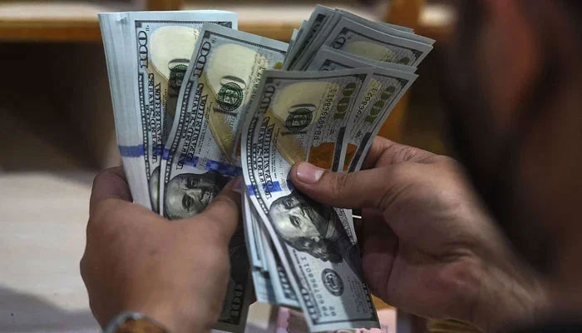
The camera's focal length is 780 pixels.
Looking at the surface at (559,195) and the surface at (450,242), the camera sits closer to the surface at (559,195).
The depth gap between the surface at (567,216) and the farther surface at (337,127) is 16.8 cm.
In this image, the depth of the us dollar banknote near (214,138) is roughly 40.5 cm.
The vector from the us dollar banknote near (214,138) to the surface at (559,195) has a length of 20.8 cm.
